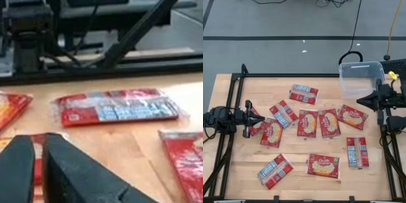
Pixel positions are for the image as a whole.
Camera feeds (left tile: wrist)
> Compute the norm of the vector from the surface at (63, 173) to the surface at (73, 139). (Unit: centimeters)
~45.8 centimeters
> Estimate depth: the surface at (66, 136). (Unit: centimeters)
~54.6 centimeters
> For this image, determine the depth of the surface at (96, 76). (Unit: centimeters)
~76.3 centimeters
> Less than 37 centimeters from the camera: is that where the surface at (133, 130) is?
Nope
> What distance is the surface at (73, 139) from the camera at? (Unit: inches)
~21.3 inches
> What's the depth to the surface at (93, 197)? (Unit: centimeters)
~7.3 centimeters
